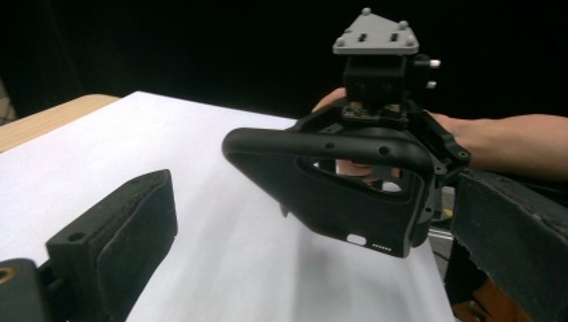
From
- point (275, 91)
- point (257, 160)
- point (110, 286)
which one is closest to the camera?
point (110, 286)

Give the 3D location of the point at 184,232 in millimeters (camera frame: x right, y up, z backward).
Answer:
(-95, -68, -275)

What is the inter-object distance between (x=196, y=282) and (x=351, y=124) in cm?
17.8

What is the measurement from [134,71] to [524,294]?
1.31 meters

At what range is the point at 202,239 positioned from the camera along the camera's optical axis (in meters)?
0.27

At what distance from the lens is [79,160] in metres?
0.35

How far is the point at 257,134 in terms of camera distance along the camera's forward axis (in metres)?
0.11

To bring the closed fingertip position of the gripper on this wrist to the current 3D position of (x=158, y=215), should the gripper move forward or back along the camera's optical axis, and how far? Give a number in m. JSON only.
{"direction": "back", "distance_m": 0.033}

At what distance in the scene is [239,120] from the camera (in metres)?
0.51

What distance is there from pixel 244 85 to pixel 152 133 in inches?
24.50

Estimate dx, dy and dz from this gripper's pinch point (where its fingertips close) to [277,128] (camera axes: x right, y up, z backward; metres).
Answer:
(-0.021, 0.064, -0.391)

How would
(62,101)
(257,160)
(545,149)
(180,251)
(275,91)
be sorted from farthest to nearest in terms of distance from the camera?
1. (62,101)
2. (275,91)
3. (545,149)
4. (180,251)
5. (257,160)

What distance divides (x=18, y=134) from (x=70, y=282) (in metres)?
0.49

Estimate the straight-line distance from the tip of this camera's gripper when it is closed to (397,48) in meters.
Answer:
0.14

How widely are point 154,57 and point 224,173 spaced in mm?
910

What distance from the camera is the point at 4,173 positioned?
31.2cm

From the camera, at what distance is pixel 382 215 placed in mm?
144

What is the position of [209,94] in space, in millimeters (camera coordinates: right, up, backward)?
(-278, 246, -1076)

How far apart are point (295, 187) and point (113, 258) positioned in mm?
91

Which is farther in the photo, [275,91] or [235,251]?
[275,91]

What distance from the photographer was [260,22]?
0.90 metres

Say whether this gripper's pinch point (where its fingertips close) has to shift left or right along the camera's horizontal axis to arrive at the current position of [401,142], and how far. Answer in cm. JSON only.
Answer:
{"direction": "right", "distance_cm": 2.6}

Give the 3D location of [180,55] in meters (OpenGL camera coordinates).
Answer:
(-0.375, 0.378, -1.040)

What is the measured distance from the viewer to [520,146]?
0.33 metres

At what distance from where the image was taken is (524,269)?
0.06m

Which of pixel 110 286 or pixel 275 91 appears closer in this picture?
pixel 110 286

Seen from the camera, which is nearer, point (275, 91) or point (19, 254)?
point (19, 254)
